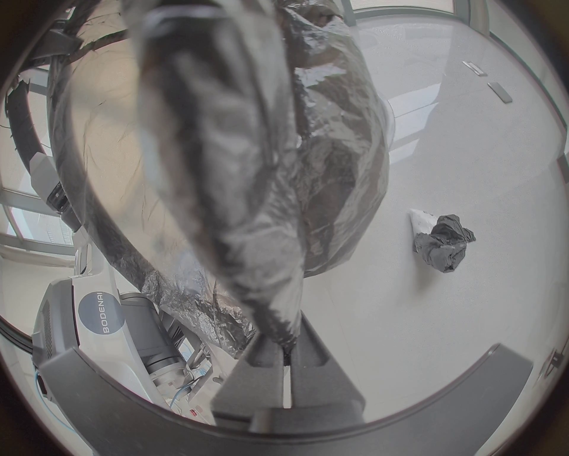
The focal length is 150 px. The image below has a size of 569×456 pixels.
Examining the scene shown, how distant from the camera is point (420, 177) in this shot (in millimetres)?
303

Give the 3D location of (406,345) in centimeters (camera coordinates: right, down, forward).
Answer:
(31.5, 30.0, 26.5)

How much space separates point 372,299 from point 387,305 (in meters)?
0.044

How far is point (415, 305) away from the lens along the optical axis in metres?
0.278

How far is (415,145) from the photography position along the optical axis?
30.9 centimetres

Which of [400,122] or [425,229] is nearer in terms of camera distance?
[425,229]

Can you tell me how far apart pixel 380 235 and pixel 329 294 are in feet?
0.647

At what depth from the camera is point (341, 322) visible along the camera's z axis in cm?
35.2

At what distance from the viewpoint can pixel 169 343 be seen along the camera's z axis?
213 mm

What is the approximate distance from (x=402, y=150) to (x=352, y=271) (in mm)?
356

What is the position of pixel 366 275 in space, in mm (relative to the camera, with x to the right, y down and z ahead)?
(204, 116, 344)

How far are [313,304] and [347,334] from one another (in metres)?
0.125

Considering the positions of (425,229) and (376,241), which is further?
(376,241)

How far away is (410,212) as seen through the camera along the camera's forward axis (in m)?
0.311

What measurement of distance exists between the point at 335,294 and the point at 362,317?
95mm

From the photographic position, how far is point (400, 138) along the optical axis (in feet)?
1.079

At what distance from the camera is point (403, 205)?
12.62 inches

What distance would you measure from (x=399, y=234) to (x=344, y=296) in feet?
0.675

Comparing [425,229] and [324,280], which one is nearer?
[425,229]

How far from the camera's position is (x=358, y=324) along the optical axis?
0.333 meters

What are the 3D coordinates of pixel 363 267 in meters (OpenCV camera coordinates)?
(0.198, 0.097, 0.350)
